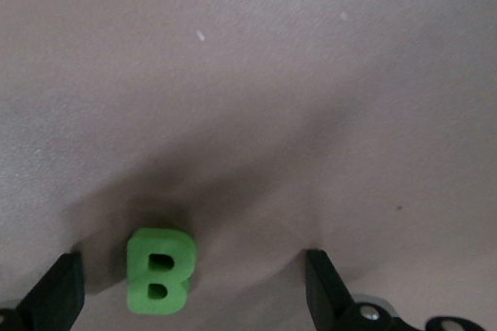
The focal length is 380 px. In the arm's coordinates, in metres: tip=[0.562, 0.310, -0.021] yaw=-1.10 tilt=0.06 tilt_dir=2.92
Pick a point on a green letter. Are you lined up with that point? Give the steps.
Green letter: at (161, 253)
Going straight down, the gripper lands at: (194, 258)
Offset right in the image ≈ -0.011 m
Offset up in the image ≈ 0.011 m
Image right, in the arm's axes = (cos(yaw), sin(yaw)) = (cos(-1.10), sin(-1.10)) = (0.454, -0.891)
Image up, in the arm's axes = (-sin(yaw), cos(yaw)) = (0.891, 0.454)
Move = offset right · image right + offset up · image up = -0.011 · (0.454, -0.891) + 0.011 · (0.891, 0.454) = (0.005, 0.015) m
New position = tip + move = (0.562, 0.310) + (0.005, 0.015) = (0.567, 0.325) m
Distance to move = √(0.005² + 0.015²) = 0.016 m
Lined up (within 0.02 m)? 0.016 < 0.02, so yes
